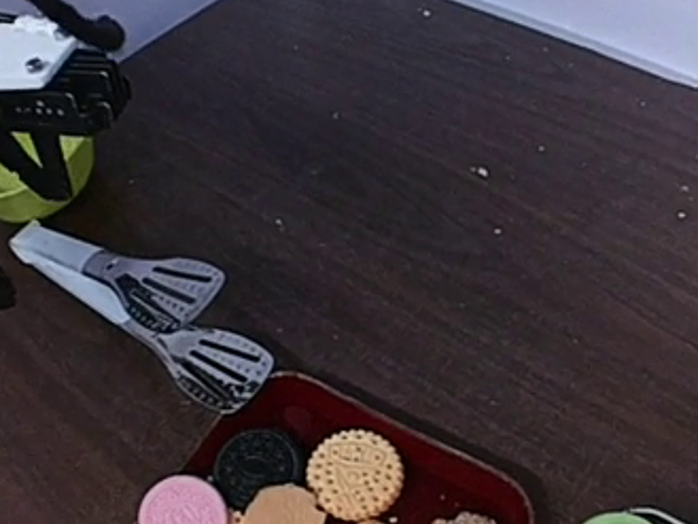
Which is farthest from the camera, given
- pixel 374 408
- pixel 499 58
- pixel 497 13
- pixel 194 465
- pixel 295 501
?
pixel 497 13

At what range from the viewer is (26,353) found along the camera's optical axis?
43.7 cm

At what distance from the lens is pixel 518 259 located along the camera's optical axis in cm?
43.1

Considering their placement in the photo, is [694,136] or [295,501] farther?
[694,136]

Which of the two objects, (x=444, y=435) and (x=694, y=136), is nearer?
(x=444, y=435)

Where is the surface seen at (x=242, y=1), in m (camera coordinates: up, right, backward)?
(0.254, -0.112, -0.680)

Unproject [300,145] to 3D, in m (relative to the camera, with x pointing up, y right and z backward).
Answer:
(0.085, -0.037, -0.525)

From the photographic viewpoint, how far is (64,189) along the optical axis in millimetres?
375

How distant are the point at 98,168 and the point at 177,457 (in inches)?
10.21

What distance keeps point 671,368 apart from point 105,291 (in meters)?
0.32

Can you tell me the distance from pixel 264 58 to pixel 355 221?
0.710ft

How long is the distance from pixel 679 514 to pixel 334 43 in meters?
0.47

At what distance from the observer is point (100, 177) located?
1.757 ft

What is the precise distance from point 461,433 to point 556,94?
0.29 metres

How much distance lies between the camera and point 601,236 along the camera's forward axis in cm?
43.2

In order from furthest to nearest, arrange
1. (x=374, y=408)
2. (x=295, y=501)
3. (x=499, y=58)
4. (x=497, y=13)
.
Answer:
1. (x=497, y=13)
2. (x=499, y=58)
3. (x=374, y=408)
4. (x=295, y=501)

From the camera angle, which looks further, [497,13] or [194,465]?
[497,13]

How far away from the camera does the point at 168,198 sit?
1.675 feet

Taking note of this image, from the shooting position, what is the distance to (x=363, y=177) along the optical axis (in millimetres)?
496

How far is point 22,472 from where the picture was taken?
38.4cm

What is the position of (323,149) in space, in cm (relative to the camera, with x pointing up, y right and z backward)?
(8.1, -1.9, -52.0)

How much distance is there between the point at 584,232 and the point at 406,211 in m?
0.12

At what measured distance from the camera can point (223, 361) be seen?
1.313 feet
